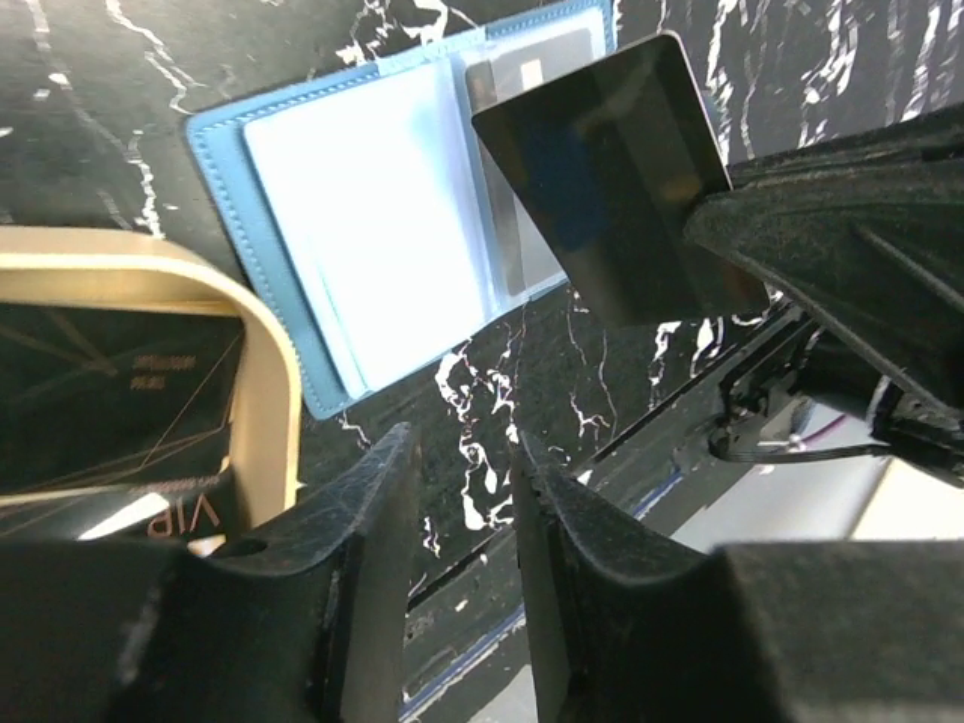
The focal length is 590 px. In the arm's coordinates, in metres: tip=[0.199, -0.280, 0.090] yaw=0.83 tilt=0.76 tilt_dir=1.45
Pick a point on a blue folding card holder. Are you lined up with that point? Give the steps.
Blue folding card holder: at (383, 237)
Going straight down, the gripper lands at: (344, 351)
Offset right in the picture ≈ 0.018 m
Offset up in the picture ≈ 0.035 m
Picture right, in the arm's axes = (cos(yaw), sin(yaw)) = (cos(0.83), sin(0.83)) = (0.675, 0.738)
Picture up, in the arm's axes = (-sin(yaw), cos(yaw)) = (-0.738, 0.675)
Move = offset right × picture right + offset up × picture up = 0.018 × (0.675, 0.738) + 0.035 × (-0.738, 0.675) = (-0.014, 0.037) m
New position = tip + move = (0.199, -0.280) + (-0.014, 0.037) = (0.185, -0.243) m
Distance to move = √((-0.014)² + 0.037²) = 0.040 m
Lined up (within 0.02 m)? 0.040 ≥ 0.02, so no
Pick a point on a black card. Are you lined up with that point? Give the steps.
Black card: at (607, 154)
Going straight down, the gripper lands at: (344, 351)
Offset right in the picture ≈ 0.047 m
Offset up in the picture ≈ 0.065 m
Picture right, in the arm's axes = (cos(yaw), sin(yaw)) = (cos(0.83), sin(0.83)) = (0.675, 0.738)
Picture up, in the arm's axes = (-sin(yaw), cos(yaw)) = (-0.738, 0.675)
Move = offset right × picture right + offset up × picture up = 0.047 × (0.675, 0.738) + 0.065 × (-0.738, 0.675) = (-0.016, 0.079) m
New position = tip + move = (0.199, -0.280) + (-0.016, 0.079) = (0.183, -0.201) m
Distance to move = √((-0.016)² + 0.079²) = 0.081 m
Lined up (within 0.02 m)? 0.081 ≥ 0.02, so no
